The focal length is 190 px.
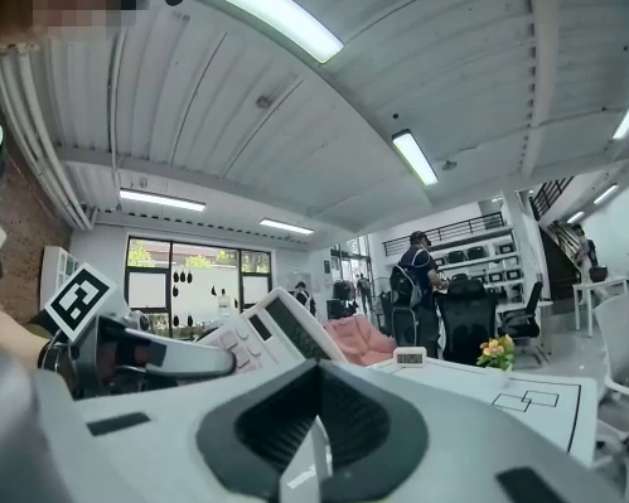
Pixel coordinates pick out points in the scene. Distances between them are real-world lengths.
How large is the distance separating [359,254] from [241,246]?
3.11 m

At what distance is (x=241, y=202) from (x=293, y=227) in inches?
41.02

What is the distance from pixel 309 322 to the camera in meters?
0.18

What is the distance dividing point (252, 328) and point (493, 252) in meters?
3.77

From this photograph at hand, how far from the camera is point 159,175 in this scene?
2.04 metres

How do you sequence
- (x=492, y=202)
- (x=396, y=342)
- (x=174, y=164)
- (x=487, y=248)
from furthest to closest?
(x=492, y=202) > (x=487, y=248) > (x=174, y=164) > (x=396, y=342)

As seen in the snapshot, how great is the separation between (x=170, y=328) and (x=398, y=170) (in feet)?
17.14

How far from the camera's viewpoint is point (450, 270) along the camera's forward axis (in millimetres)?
2813

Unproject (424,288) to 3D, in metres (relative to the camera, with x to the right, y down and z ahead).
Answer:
(1.021, 0.328, 1.596)

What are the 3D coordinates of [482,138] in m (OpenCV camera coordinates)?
(2.151, -1.547, 1.820)

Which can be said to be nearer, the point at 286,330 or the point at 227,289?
the point at 286,330

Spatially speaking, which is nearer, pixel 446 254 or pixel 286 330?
pixel 286 330

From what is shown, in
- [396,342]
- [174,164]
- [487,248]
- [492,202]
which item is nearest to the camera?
[396,342]

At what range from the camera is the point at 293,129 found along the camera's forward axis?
190.8 cm

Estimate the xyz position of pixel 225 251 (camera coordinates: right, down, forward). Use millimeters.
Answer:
(-2234, -24, 4563)

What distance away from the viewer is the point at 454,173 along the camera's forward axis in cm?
260.9

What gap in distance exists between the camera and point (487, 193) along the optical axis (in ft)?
8.93

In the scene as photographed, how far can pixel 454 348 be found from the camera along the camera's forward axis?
50.63 inches

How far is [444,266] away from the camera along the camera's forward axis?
2876 millimetres

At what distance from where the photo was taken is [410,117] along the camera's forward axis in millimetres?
1741

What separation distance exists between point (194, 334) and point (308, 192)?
380.4 centimetres

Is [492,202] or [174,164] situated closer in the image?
[174,164]

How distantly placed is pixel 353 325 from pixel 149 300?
4057mm
